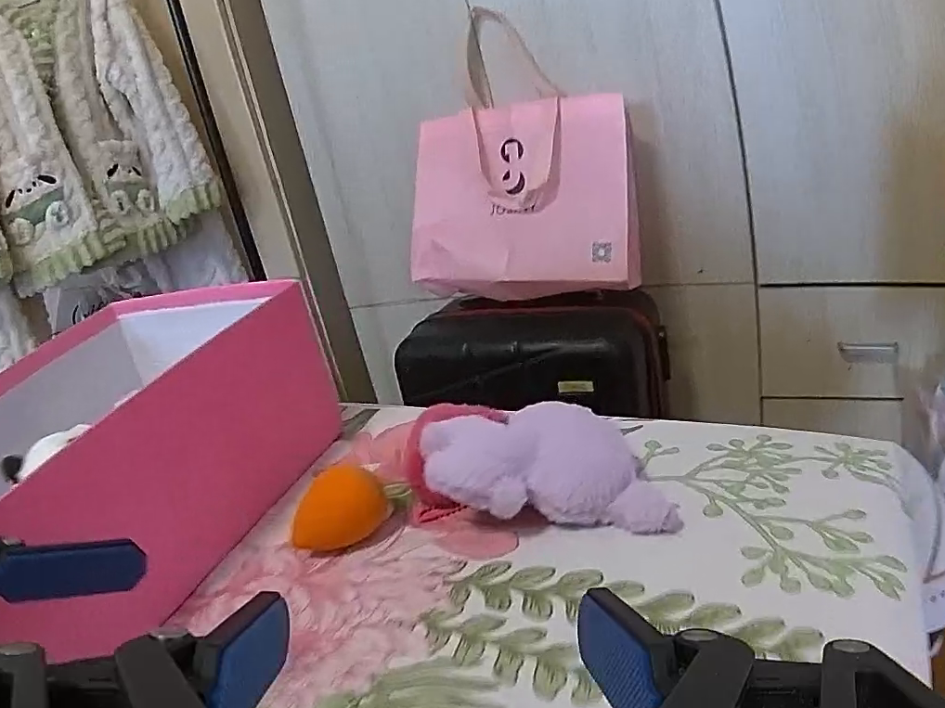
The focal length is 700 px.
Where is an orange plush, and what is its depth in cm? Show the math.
Position in the image: (345, 504)
Opposite edges: (301, 548), (373, 475)
Apparent span = √((373 − 301)² + (548 − 475)²) = 103 px
Physical span ≈ 5.3 cm
Distance from the camera = focal length × physical span ÷ apparent span = 700 × 5.3 ÷ 103 = 36.0 cm
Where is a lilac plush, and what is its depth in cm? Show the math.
Position in the image: (562, 462)
Opposite edges: (419, 449), (637, 472)
Apparent span = √((637 − 419)² + (472 − 449)²) = 219 px
Physical span ≈ 10.5 cm
Distance from the camera = focal length × physical span ÷ apparent span = 700 × 10.5 ÷ 219 = 33.6 cm
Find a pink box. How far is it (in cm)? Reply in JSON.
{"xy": [206, 395], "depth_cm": 35.5}
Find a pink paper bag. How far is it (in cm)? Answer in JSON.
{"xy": [525, 194], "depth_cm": 87.1}
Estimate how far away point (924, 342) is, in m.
0.839
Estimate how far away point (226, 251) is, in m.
1.377
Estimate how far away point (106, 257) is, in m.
1.148
